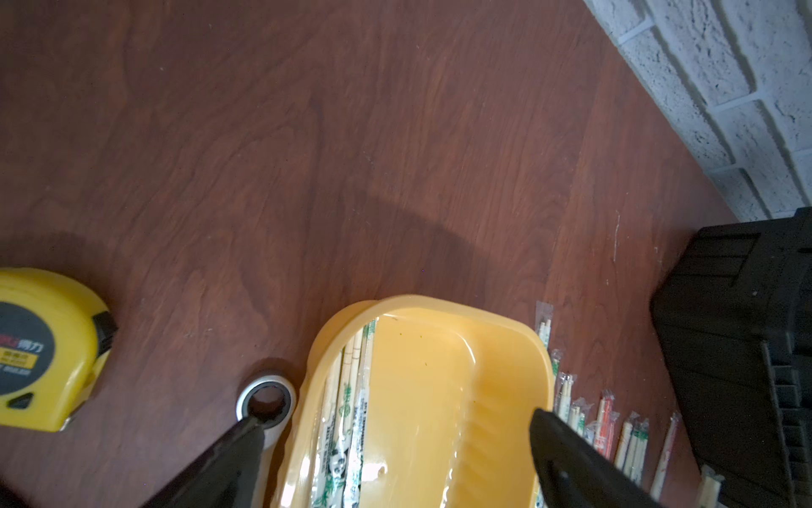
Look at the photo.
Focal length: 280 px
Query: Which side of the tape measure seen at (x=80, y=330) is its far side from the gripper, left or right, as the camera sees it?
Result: left
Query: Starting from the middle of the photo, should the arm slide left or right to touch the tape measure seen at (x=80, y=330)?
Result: left
